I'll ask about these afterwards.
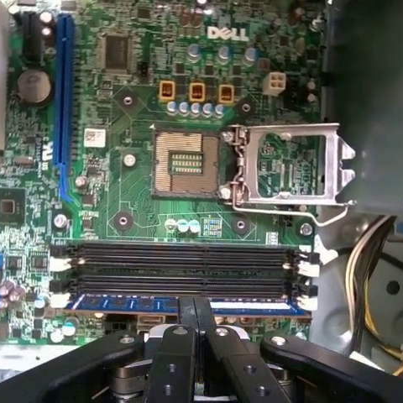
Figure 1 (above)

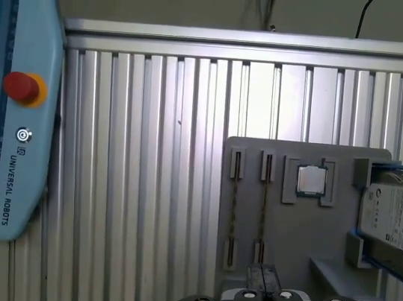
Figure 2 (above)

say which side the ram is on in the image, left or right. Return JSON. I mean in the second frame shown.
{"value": "right"}

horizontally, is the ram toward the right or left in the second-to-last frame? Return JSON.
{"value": "left"}

